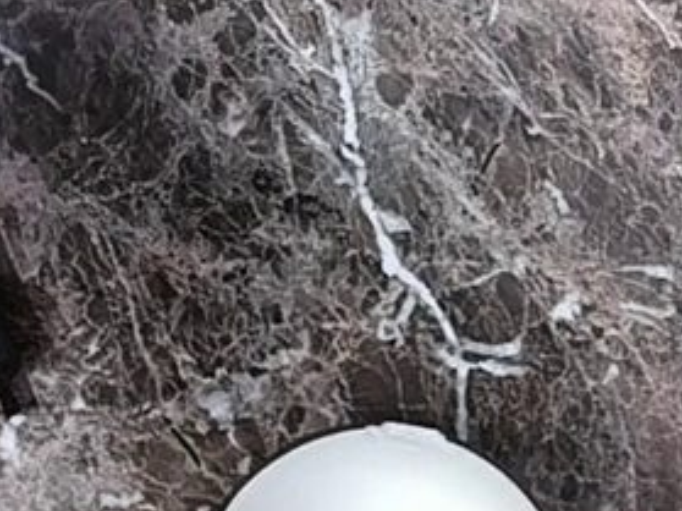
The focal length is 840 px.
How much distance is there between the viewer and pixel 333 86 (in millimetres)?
342

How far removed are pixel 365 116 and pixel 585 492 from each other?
172 mm

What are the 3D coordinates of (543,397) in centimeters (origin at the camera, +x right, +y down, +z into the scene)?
(7.6, 5.4, 30.6)

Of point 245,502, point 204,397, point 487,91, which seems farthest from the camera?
point 487,91

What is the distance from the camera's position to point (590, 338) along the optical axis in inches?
12.38

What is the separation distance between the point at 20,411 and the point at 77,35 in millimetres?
158

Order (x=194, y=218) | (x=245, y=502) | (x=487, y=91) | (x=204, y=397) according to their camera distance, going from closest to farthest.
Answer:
(x=245, y=502) < (x=204, y=397) < (x=194, y=218) < (x=487, y=91)

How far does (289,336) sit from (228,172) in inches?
2.73

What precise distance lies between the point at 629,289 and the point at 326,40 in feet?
0.536

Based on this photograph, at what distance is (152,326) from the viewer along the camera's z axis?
0.306 meters

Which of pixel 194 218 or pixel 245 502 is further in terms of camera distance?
pixel 194 218

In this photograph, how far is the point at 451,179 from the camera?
1.088ft

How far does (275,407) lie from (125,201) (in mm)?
98

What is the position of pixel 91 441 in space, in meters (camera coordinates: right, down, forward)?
(-0.092, 0.065, 0.291)

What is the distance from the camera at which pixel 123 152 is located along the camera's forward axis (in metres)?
0.327

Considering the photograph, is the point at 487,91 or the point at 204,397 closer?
the point at 204,397

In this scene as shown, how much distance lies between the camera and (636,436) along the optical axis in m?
0.303

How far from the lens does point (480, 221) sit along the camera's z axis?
327mm

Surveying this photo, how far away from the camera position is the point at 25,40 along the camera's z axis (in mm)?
341

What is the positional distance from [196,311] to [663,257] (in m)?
0.188

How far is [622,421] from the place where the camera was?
30.5 cm

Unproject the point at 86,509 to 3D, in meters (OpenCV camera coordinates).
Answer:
(-0.093, 0.089, 0.283)
